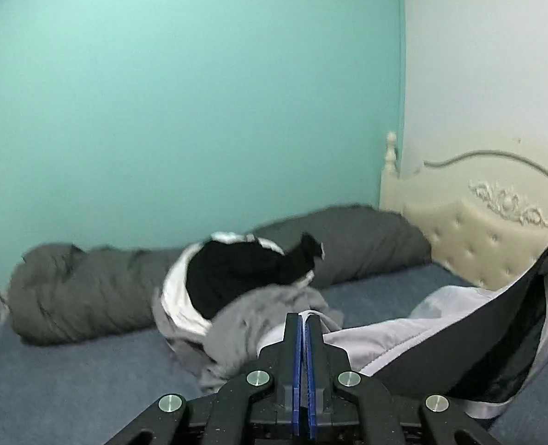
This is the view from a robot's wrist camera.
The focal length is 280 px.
<question>nearer the camera? the spot at (130, 178) or the spot at (271, 212)
[a] the spot at (130, 178) [b] the spot at (271, 212)</question>
<answer>a</answer>
<question>Please tell me the depth of the spot at (337, 37) as seen from the camera.
[a] 165.3 cm [b] 78.9 cm</question>
<answer>b</answer>
<question>How far back from the lens is the spot at (270, 193)?
[a] 32.8 cm [b] 93.5 cm [c] 19.4 cm [d] 55.4 cm</question>
<answer>b</answer>
<question>Does the spot at (229, 252) or the spot at (371, 234) sit farther from the camera?
[a] the spot at (229, 252) [b] the spot at (371, 234)</question>
<answer>b</answer>
